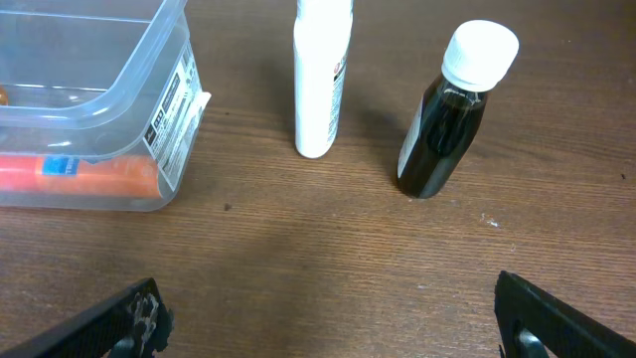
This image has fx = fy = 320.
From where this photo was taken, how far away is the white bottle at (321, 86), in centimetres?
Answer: 19.0 centimetres
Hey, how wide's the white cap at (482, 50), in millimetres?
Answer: 30 millimetres
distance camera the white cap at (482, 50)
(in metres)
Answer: 0.149 metres
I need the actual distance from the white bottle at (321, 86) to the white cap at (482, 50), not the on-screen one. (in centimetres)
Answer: 8.5 centimetres
